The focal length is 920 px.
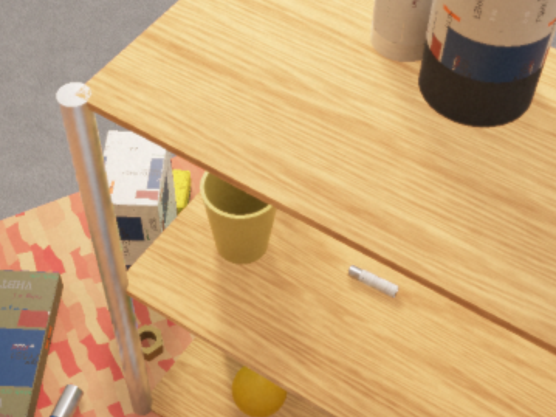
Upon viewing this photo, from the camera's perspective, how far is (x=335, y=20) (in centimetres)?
64.4

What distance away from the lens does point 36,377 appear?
3.116ft

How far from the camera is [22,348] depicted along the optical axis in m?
0.967

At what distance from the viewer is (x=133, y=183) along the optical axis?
3.037 ft

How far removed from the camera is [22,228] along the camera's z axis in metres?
1.096

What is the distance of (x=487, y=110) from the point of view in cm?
57.2

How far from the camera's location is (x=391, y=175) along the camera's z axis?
55.8 cm

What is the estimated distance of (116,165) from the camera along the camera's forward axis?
37.02 inches

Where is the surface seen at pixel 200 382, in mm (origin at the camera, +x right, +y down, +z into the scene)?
(-82, 183, 967)
